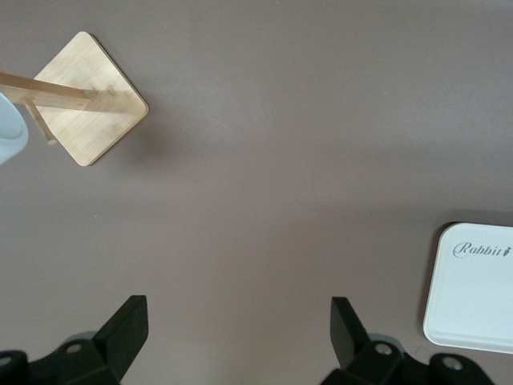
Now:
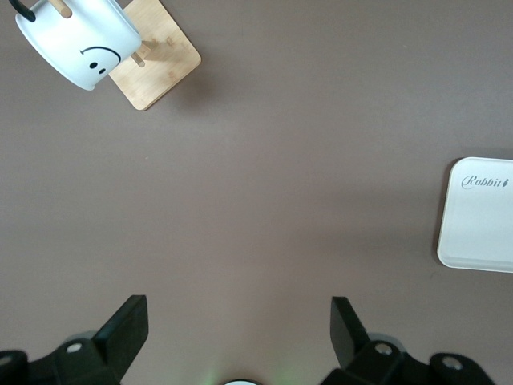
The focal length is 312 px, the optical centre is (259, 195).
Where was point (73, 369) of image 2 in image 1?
on the gripper
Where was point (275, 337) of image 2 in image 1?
out of view
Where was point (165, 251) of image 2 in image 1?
hidden
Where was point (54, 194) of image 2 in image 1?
[1, 253]
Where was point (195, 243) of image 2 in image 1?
[153, 307]
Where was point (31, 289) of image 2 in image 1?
out of view
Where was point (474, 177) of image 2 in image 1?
[469, 244]
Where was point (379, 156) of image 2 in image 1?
[356, 219]
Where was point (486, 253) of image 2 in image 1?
[481, 328]
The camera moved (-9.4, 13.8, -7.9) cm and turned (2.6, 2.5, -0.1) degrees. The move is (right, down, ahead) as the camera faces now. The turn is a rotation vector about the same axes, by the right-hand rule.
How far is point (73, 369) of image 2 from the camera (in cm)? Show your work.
Same point in image 1: it moves with the camera, so can't triangulate
Depth ≈ 9.3 cm
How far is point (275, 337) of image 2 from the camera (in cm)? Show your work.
Same point in image 1: out of view, so can't triangulate
Depth ≈ 66.6 cm
